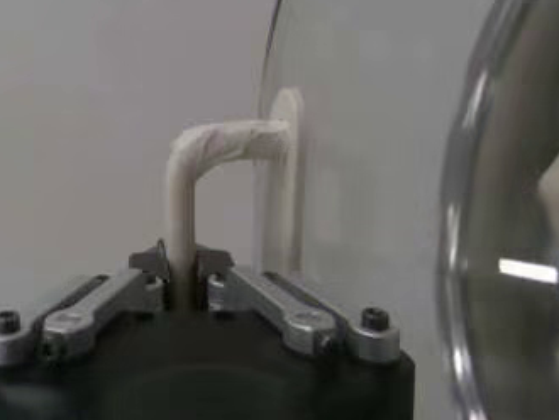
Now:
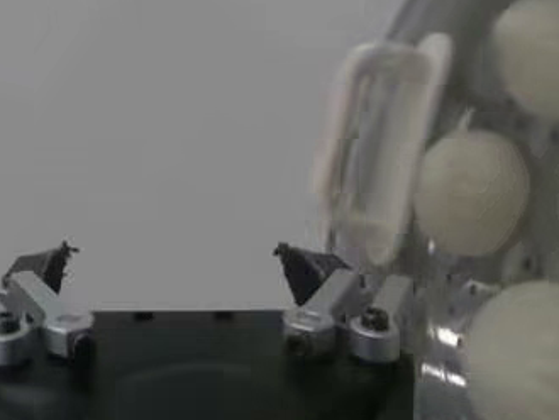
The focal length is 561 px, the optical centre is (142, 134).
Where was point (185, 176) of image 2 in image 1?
[239, 200]
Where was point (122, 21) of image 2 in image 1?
[138, 39]
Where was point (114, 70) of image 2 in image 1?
[139, 95]
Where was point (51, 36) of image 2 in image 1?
[64, 71]
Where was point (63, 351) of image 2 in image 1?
on the gripper
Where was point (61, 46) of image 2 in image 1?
[77, 80]
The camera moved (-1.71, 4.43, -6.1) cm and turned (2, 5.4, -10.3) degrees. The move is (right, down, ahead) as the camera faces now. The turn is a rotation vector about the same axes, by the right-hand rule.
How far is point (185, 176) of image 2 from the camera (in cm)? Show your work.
Same point in image 1: (239, 200)
Lens distortion: small
With the camera's turn undone = (239, 200) rotated by (-2, -5.4, 10.3) degrees = (171, 231)
Shift in y = 231 − 176 = 55 px
Pixels from centre = 231 − 134 = 97 px
Depth = (focal length × move down − pixels from centre × move ahead) ÷ shift = (561 × 4.43 − 97 × (-6.1)) ÷ 55 = (2485.23 − (-591.7)) ÷ 55 = 3076.93 ÷ 55 = 55.9 cm
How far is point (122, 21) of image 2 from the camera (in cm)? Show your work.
Same point in image 1: (138, 39)
Lens distortion: small
With the camera's turn undone = (138, 39) rotated by (-2, -5.4, 10.3) degrees = (101, 55)
Shift in y = 55 − 21 = 34 px
Pixels from centre = 55 − 134 = -79 px
Depth = (focal length × move down − pixels from centre × move ahead) ÷ shift = (561 × 4.43 − (-79) × (-6.1)) ÷ 34 = (2485.23 − 481.9) ÷ 34 = 2003.33 ÷ 34 = 58.9 cm
